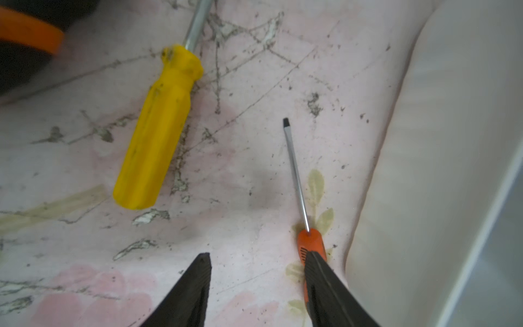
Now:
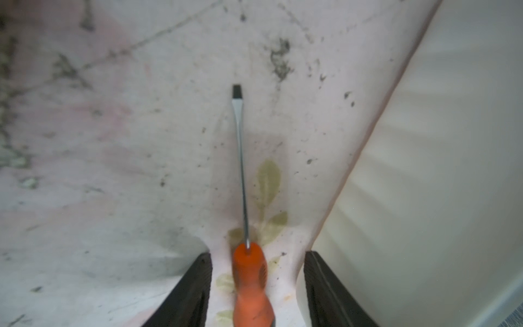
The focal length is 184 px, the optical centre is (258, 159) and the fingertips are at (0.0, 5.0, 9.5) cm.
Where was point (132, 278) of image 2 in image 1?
[232, 265]
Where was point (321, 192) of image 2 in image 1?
[355, 190]
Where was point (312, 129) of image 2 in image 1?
[341, 143]
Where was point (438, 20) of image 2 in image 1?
[416, 54]
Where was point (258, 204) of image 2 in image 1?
[310, 204]
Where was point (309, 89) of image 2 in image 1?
[334, 118]
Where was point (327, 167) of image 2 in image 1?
[357, 170]
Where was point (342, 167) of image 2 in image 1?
[368, 168]
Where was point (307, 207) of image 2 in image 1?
[347, 203]
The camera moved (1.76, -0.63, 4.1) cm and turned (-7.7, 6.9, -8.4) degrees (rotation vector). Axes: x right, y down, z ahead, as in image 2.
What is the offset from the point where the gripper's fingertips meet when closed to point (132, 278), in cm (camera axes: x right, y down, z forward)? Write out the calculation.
Match in image 1: (232, 265)
Lens distortion: small
With the camera's turn undone = (232, 265) rotated by (7.7, -6.9, 8.4) degrees = (198, 231)
Parallax in x = 198 - 132 = 66 px
Pixels from centre = 198 - 258 = -60 px
Depth = (focal length * move right - pixels from centre * move ahead) / parallax = (184 * 1.76 - (-60) * 4.1) / 66 = (323.84 - (-246)) / 66 = 569.84 / 66 = 8.6 cm
Right of the camera ≈ -5.9 cm
Down from the camera ≈ 5.3 cm
From the fingertips = (right, down, depth) - fingertips = (-5.9, 5.3, 8.6) - (0.0, 5.0, 9.5) = (-5.9, 0.3, -0.9) cm
Would the fingertips close on that exact spot? no
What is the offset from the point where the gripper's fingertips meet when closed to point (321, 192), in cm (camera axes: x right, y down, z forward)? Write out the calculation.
Match in image 1: (355, 190)
Lens distortion: small
With the camera's turn undone = (355, 190) rotated by (7.7, -6.9, 8.4) degrees = (324, 175)
Parallax in y = 175 - 192 = -17 px
Pixels from centre = 175 - 159 = 16 px
Depth = (focal length * move down - pixels from centre * move ahead) / parallax = (184 * (-0.63) - 16 * 4.1) / (-17) = (-115.92 - 65.6) / (-17) = -181.52 / (-17) = 10.7 cm
Right of the camera = (x - centre x) * depth / focal length = (321 - 258) * 10.7 / 184 = 3.7 cm
Down from the camera = (y - centre y) * depth / focal length = (192 - 159) * 10.7 / 184 = 1.9 cm
From the fingertips = (right, down, depth) - fingertips = (3.7, 1.9, 10.7) - (0.0, 5.0, 9.5) = (3.7, -3.1, 1.2) cm
Would the fingertips close on that exact spot? no
